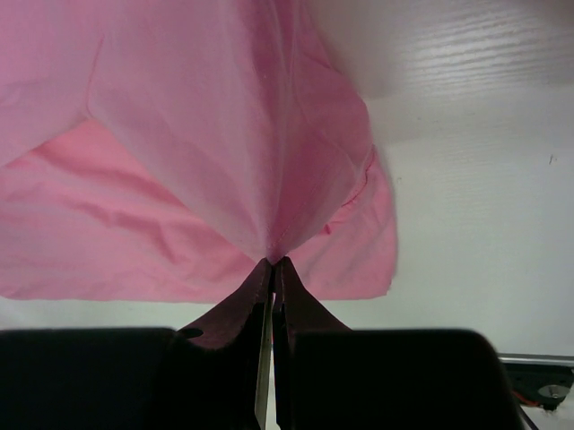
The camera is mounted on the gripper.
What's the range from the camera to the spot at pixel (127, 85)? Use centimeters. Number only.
23.3
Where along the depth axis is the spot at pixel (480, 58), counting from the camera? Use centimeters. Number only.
18.6
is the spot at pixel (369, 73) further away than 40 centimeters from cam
no
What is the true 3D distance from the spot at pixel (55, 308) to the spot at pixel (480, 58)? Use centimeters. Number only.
59.0
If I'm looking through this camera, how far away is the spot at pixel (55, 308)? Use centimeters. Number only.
51.1
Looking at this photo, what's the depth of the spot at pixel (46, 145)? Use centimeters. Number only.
28.3
